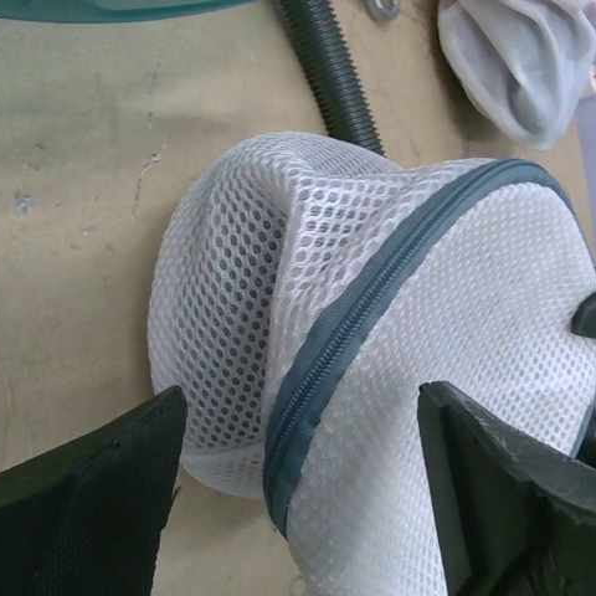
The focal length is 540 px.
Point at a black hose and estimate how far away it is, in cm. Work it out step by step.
Pixel: (313, 30)
Opposite edges: (309, 85), (354, 67)
Size in pixels = √((354 − 309)² + (85 − 67)²) = 48 px
True size ≈ 2.6 cm
Distance from the camera = focal length × true size / size in pixels = 540 × 2.6 / 48 = 29.2 cm
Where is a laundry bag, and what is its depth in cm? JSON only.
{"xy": [364, 278], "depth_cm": 13.0}
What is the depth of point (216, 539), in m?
0.222
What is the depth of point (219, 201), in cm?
15.7
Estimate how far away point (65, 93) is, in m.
0.191
